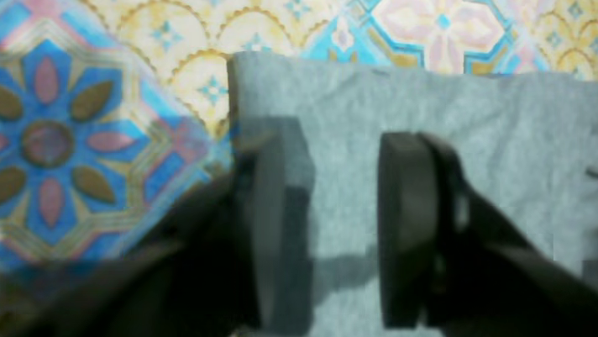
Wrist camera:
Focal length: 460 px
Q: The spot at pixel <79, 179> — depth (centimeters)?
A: Approximately 18.6 centimeters.
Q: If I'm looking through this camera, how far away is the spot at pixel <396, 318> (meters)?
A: Approximately 0.095 meters.
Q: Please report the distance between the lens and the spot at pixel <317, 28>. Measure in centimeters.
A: Approximately 22.1 centimeters.
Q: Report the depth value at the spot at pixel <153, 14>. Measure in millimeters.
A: Approximately 198 millimeters.
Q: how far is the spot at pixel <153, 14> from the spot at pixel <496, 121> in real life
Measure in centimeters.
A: Approximately 18.0 centimeters.
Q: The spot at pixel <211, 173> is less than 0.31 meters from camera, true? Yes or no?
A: Yes.
